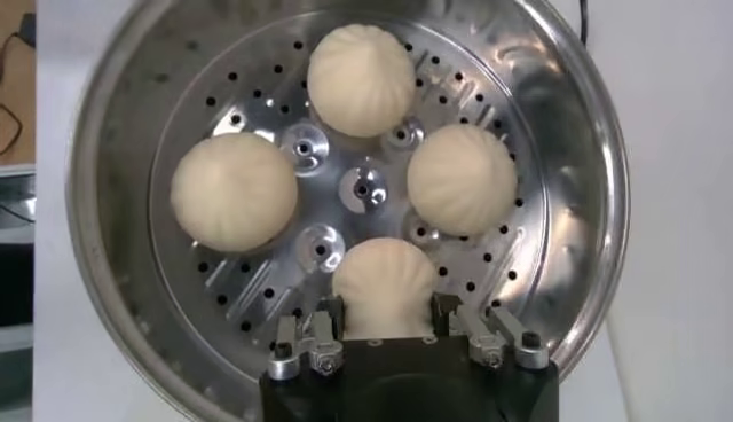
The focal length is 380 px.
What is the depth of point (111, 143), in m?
0.202
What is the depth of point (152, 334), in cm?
18.5
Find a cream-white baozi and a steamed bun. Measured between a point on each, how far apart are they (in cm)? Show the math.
Cream-white baozi: at (462, 172), depth ≈ 23.1 cm
Steamed bun: at (233, 185), depth ≈ 21.1 cm
Offset in the image plane ≈ 13.3 cm
Depth offset = 23.1 - 21.1 = 2.0 cm
Straight-line distance = √(offset in the image plane² + depth offset²) = √(13.3² + 2.0²) = 13.4 cm
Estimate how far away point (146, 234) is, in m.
0.230
